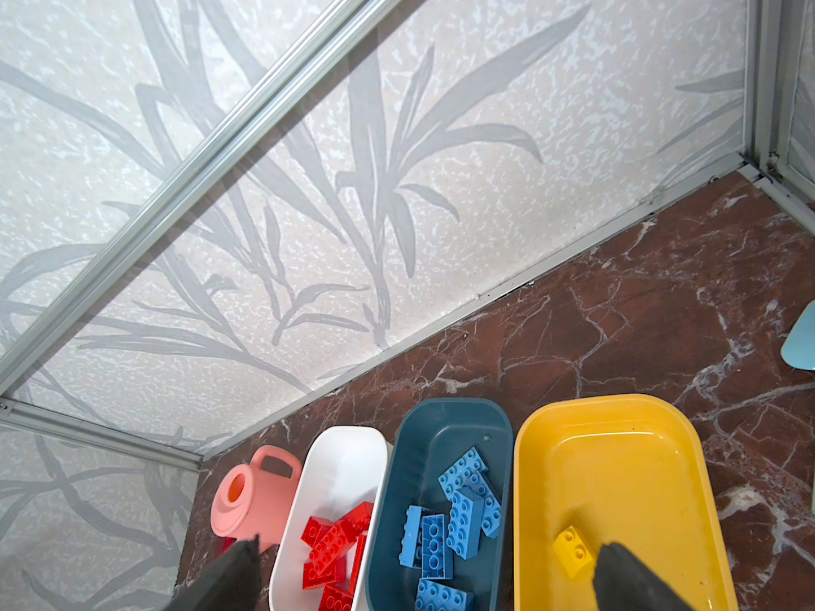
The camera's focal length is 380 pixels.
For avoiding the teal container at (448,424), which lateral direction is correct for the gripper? left
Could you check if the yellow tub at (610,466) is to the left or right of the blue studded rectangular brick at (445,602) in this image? right
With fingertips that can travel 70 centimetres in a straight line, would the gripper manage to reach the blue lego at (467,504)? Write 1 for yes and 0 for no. 1
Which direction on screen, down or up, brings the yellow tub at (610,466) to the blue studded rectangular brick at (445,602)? down
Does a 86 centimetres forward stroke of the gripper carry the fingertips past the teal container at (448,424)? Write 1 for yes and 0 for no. 1
